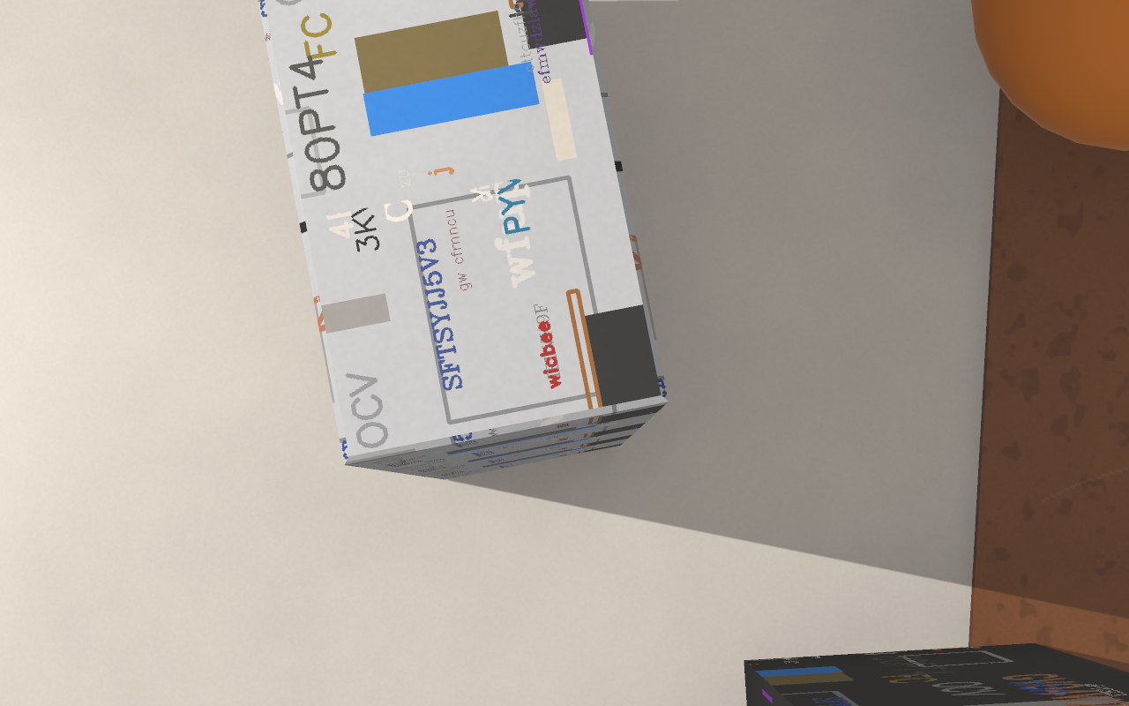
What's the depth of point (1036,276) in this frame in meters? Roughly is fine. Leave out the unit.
0.37

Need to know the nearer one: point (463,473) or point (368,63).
point (368,63)

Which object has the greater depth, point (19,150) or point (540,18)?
point (19,150)

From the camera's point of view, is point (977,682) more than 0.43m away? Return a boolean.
false

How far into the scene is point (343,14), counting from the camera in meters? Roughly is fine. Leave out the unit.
0.20

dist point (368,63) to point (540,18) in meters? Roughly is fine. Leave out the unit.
0.02

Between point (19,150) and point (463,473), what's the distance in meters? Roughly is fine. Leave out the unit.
0.12

